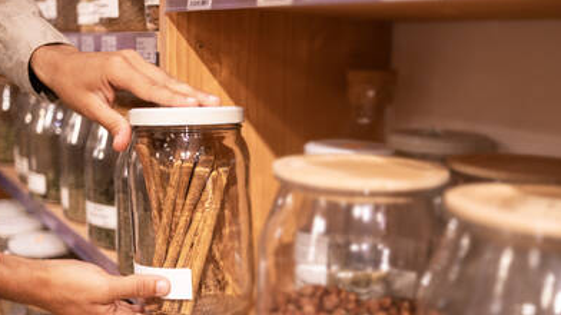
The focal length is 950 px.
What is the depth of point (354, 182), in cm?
76.0
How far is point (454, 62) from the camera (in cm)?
116.2
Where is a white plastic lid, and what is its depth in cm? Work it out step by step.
Location: (185, 116)
Opposite edges: (129, 118), (244, 115)
Size in the image = √((244 - 129)² + (118 - 115)²) = 115 px
Physical size ≈ 11.4 cm
Distance = focal length × physical size / size in the image = 950 × 11.4 / 115 = 94.2 cm
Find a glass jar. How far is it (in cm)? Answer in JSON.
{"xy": [344, 284], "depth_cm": 84.3}
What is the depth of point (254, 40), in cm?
112.7
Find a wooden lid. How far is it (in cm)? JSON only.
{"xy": [557, 212], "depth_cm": 68.6}
